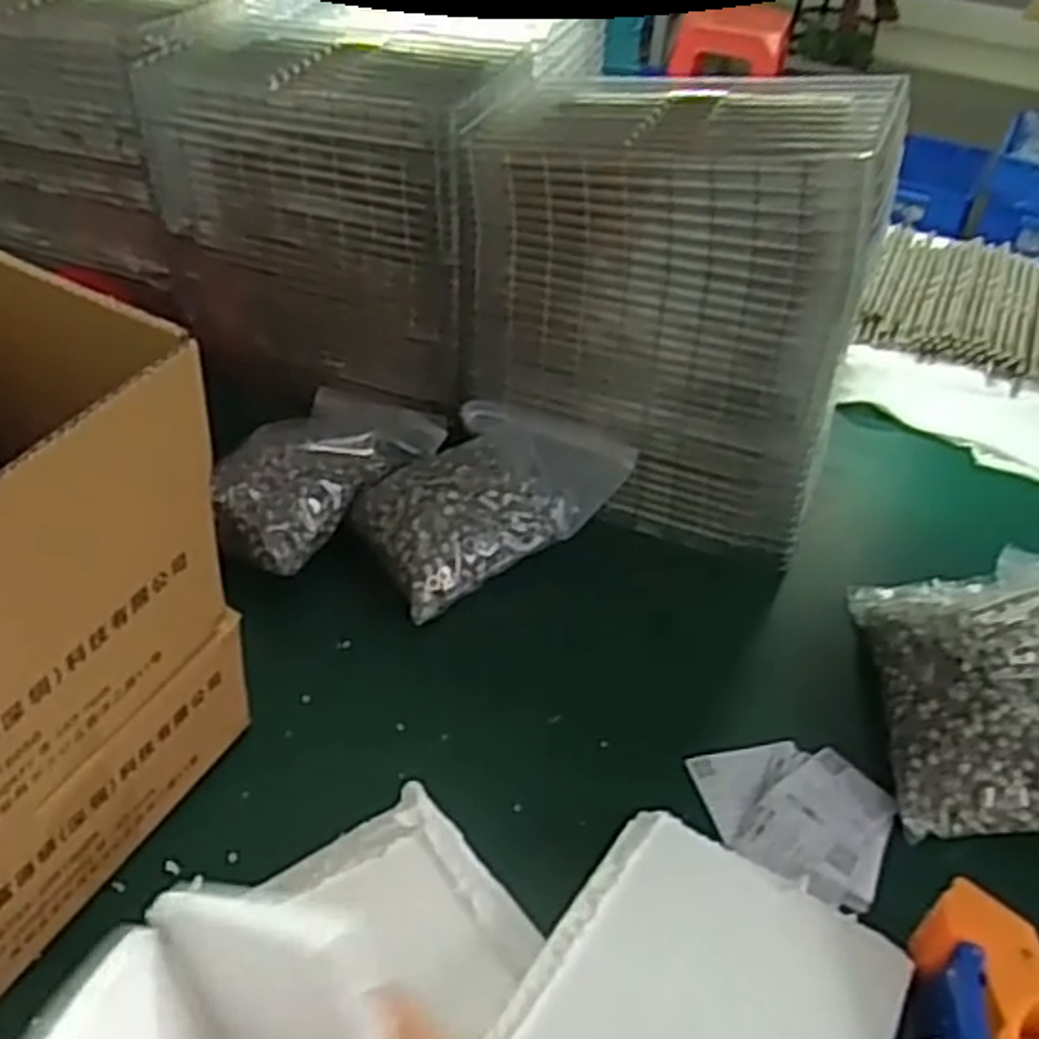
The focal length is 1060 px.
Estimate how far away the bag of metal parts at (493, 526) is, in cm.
82.4
